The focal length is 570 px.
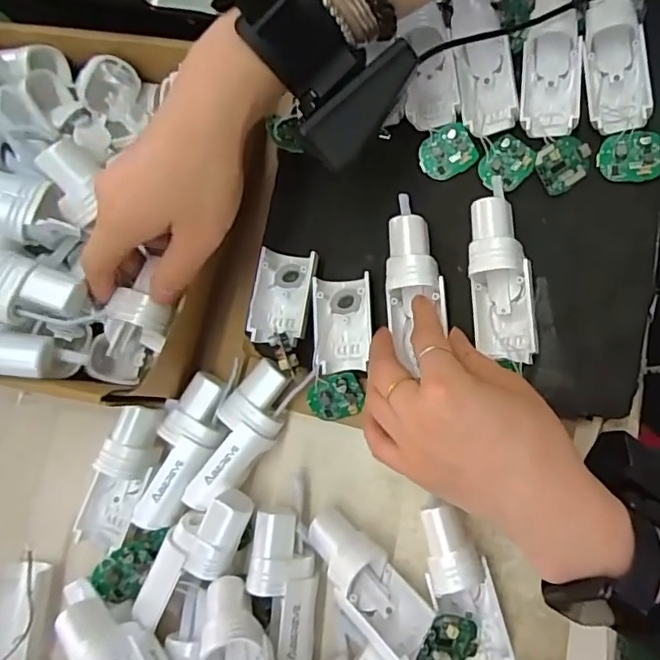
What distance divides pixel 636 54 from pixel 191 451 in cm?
35.2

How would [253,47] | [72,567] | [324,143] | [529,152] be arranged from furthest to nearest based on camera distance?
1. [72,567]
2. [529,152]
3. [324,143]
4. [253,47]

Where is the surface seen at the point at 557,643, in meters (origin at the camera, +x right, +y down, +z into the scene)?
(0.128, 0.173, 0.307)

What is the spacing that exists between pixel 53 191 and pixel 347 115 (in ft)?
0.592

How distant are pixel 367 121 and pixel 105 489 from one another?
0.906 feet

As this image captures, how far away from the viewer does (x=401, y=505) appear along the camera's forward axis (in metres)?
0.345

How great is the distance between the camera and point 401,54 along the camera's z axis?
273mm

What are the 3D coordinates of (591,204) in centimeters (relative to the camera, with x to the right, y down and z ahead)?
(16.0, -7.7, 32.4)

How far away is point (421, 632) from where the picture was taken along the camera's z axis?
0.305 m

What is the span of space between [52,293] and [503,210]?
24.9cm

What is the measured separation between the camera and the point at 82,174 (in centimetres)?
34.0

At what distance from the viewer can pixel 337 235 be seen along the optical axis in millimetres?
358

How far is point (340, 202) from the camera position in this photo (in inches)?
14.04

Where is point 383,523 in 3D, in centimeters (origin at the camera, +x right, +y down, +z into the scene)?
(3.5, 11.6, 34.7)

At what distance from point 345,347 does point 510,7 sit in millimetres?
239

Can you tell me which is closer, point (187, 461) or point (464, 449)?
point (464, 449)

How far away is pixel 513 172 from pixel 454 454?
18.2 cm

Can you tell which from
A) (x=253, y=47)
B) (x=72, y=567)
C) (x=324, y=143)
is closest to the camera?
(x=253, y=47)

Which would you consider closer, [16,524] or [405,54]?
[405,54]

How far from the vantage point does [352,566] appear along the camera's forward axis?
0.311m

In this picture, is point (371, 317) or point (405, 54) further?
point (371, 317)

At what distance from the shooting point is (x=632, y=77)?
0.312 meters

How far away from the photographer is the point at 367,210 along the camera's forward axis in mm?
355
